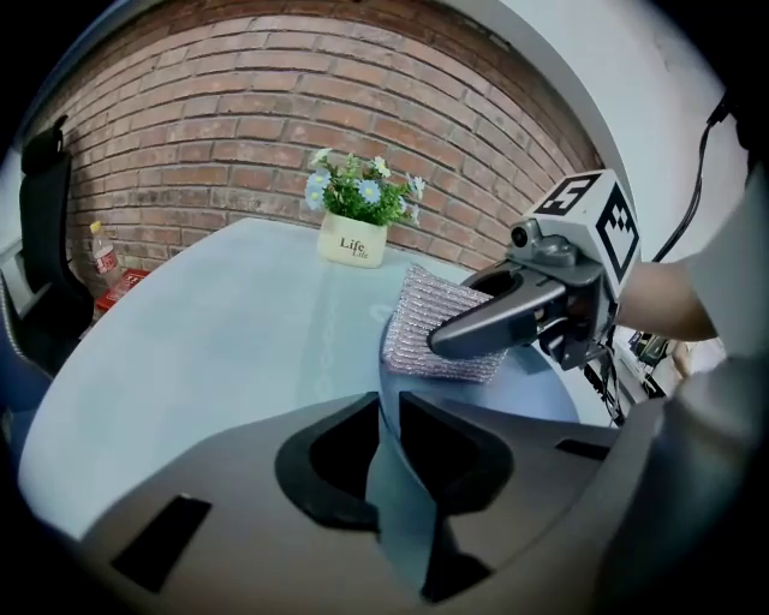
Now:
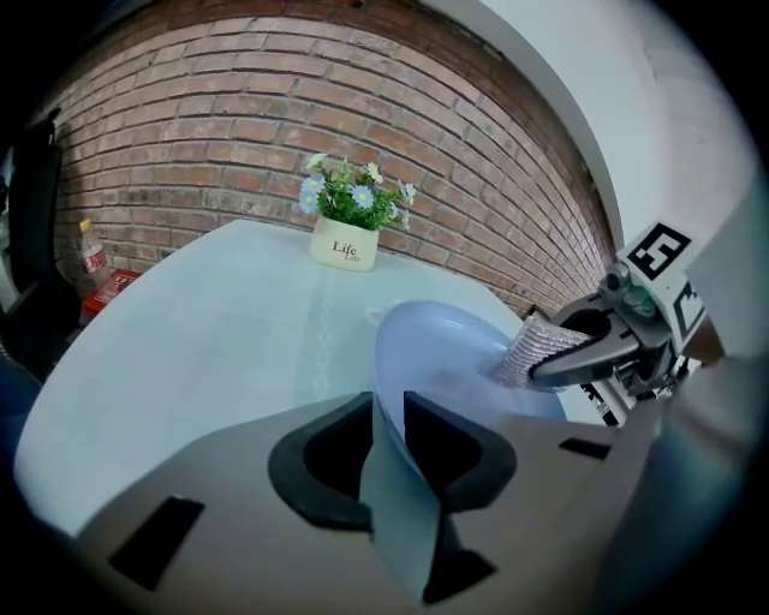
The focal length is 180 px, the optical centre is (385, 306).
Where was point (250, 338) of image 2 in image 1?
[254, 336]
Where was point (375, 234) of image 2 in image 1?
[383, 230]
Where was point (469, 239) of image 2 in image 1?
[481, 235]
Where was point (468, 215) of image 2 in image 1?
[480, 210]
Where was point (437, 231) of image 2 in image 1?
[449, 226]
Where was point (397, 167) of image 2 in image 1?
[406, 161]
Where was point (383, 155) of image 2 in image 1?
[391, 149]
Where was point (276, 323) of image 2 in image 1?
[281, 321]
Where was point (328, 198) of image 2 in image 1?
[334, 194]
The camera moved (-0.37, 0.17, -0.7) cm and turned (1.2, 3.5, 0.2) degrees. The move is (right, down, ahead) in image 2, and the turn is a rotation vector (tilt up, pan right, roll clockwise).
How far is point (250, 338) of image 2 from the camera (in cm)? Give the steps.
Same point in image 1: (254, 336)
Lens distortion: too large to triangulate
Depth ≈ 13.7 cm
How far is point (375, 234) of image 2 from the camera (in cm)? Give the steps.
Same point in image 1: (383, 230)
Lens distortion: small
Corrected for the turn = (383, 230) rotated by (-1.2, -3.5, -0.2) degrees = (372, 234)
Parallax in x = 372 - 375 = -3 px, too small to triangulate
Depth ≈ 30.6 cm
